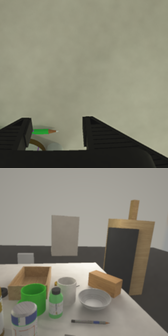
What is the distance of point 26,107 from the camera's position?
34.4 cm

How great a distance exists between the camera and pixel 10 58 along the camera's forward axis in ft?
1.016

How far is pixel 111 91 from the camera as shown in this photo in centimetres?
33.8

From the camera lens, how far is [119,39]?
0.305 metres

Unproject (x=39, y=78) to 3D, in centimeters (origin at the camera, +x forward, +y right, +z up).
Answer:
(32.4, -7.0, 0.9)

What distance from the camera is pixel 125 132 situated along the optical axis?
371mm

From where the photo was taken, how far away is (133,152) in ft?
0.172

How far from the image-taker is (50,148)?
0.359 m

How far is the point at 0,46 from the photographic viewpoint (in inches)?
11.86

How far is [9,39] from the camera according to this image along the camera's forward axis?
11.73 inches
